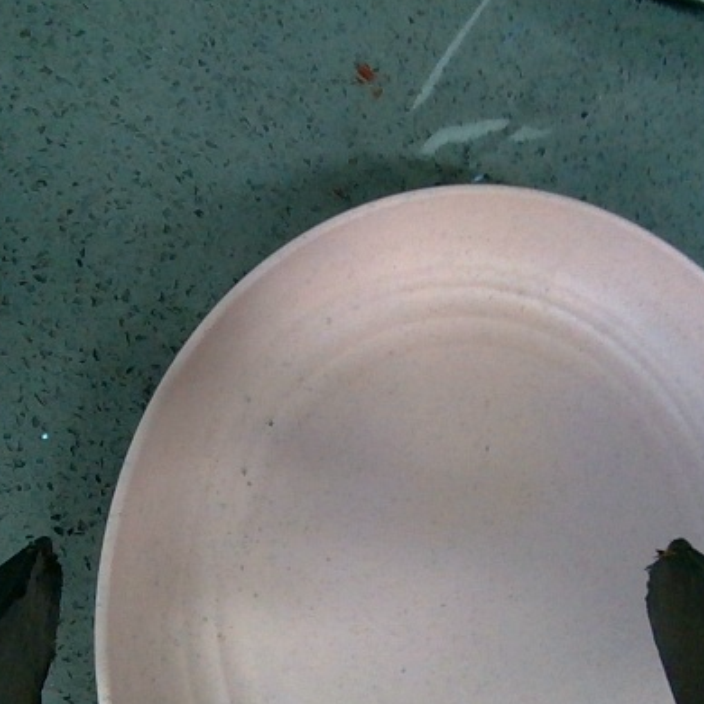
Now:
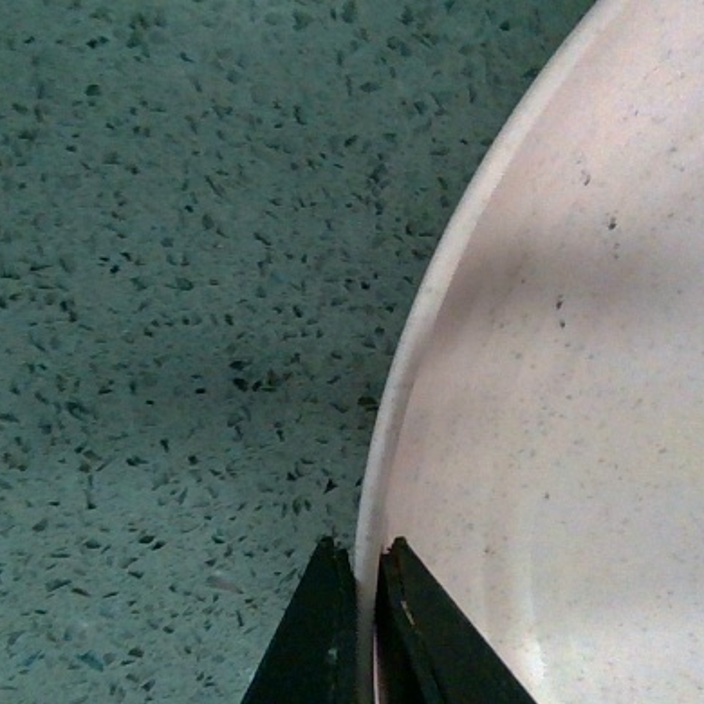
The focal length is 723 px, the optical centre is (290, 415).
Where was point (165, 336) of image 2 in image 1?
[3, 498]
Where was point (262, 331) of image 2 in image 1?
[71, 491]
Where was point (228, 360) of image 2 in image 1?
[48, 512]
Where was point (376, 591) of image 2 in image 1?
on the gripper
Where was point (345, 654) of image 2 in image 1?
on the gripper
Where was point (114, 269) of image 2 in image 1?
out of view
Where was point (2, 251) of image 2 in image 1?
out of view
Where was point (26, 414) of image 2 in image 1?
out of view
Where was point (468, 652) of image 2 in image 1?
on the gripper
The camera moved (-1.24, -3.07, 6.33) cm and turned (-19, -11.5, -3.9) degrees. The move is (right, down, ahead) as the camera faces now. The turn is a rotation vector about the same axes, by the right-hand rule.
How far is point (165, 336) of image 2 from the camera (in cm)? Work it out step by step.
In image 1: (3, 498)
Lens distortion: small
Without the rotation = (3, 498) rotated by (19, 11.5, 3.9) degrees = (161, 242)
Disparity in y = 242 - 336 = -94 px
Pixels from centre = 242 - 415 = -173 px
Depth = (focal length * move down - pixels from centre * move ahead) / disparity = (723 * (-3.07) - (-173) * 6.33) / (-94) = (-2219.61 - (-1095.09)) / (-94) = -1124.52 / (-94) = 12.0 cm
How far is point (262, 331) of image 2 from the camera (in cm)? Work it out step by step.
In image 1: (71, 491)
Lens distortion: small
Without the rotation = (71, 491) rotated by (19, 11.5, 3.9) degrees = (224, 239)
Disparity in y = 239 - 331 = -92 px
Pixels from centre = 239 - 415 = -176 px
Depth = (focal length * move down - pixels from centre * move ahead) / disparity = (723 * (-3.07) - (-176) * 6.33) / (-92) = (-2219.61 - (-1114.08)) / (-92) = -1105.53 / (-92) = 12.0 cm
